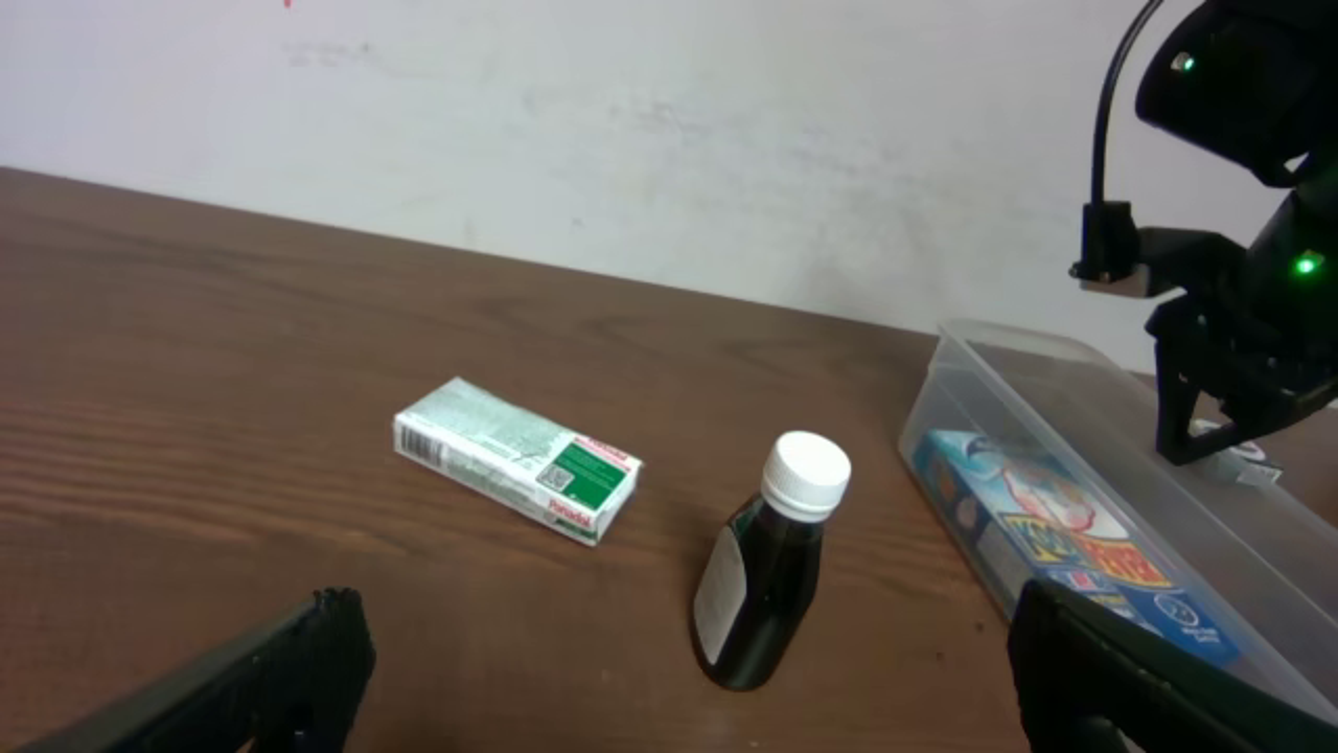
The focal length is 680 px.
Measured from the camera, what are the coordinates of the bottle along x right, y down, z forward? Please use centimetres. [3.3, 7.7, 26.1]
